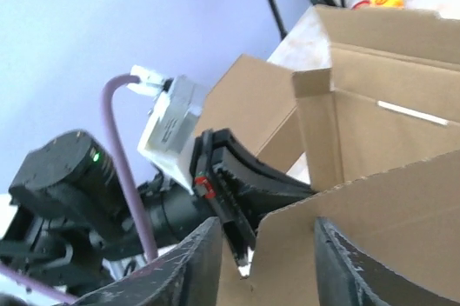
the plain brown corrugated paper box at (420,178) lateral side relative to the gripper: Right
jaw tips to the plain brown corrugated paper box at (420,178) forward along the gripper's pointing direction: 2.0 centimetres
